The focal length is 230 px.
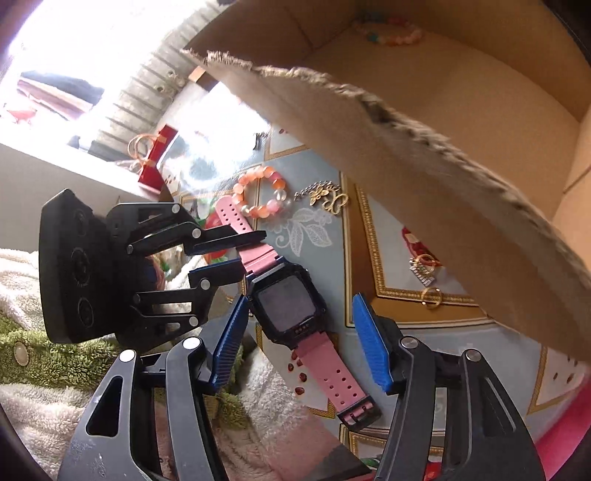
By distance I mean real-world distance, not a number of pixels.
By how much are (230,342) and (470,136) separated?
204 millimetres

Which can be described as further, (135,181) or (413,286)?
(135,181)

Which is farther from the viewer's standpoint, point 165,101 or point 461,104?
point 165,101

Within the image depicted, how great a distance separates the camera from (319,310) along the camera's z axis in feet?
0.503

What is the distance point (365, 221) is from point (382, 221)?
0.014 m

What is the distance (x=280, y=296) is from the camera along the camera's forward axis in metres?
0.154

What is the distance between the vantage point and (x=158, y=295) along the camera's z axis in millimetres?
147

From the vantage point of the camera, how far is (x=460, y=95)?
0.417 ft

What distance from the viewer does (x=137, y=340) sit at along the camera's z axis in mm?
140

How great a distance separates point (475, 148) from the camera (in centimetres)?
12.0

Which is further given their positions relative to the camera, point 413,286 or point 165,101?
point 165,101

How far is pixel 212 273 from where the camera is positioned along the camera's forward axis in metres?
0.157

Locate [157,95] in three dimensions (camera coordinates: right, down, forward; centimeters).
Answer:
(-145.2, -148.0, 156.3)

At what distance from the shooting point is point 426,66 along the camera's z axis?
142mm

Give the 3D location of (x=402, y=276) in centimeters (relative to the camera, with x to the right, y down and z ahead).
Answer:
(7.5, 2.5, 15.5)

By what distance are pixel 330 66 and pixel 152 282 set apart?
0.901ft

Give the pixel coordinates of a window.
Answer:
[74, 44]

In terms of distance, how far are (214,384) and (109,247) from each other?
15.6cm
